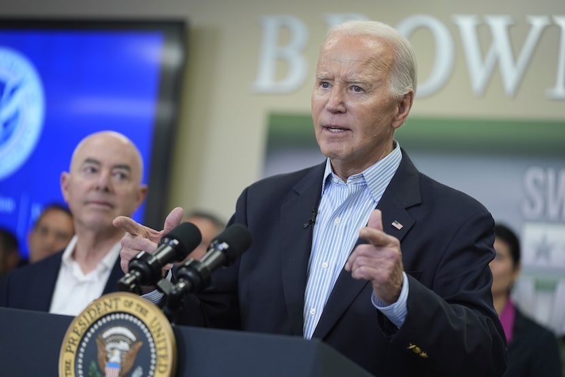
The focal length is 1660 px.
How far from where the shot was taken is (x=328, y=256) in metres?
4.65

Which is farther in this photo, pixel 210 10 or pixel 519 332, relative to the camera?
pixel 210 10

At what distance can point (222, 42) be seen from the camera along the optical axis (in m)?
11.3

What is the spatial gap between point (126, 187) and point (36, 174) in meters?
4.26

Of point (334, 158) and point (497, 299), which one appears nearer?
point (334, 158)

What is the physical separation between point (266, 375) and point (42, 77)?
8.61 meters

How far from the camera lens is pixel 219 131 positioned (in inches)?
440

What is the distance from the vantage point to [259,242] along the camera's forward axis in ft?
16.1

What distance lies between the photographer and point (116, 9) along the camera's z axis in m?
11.8

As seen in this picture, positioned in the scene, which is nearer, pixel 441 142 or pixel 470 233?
pixel 470 233

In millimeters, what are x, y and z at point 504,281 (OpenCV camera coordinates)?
(1213, 510, 9078)

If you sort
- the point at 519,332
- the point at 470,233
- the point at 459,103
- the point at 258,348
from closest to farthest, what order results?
the point at 258,348 < the point at 470,233 < the point at 519,332 < the point at 459,103

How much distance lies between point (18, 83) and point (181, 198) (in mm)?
1472

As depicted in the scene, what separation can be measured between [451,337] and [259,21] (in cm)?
747

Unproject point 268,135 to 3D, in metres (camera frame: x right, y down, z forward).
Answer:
(-0.09, -0.35, 10.91)

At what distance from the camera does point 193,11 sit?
11.5 metres

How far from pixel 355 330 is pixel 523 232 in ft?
19.2

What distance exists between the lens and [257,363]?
3207 mm

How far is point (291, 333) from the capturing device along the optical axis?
450 cm

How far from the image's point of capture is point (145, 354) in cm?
321

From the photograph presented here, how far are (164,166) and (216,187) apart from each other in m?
0.44

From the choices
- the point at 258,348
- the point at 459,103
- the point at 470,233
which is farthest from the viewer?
the point at 459,103

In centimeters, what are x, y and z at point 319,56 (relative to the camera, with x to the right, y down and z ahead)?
(11, -39, 493)
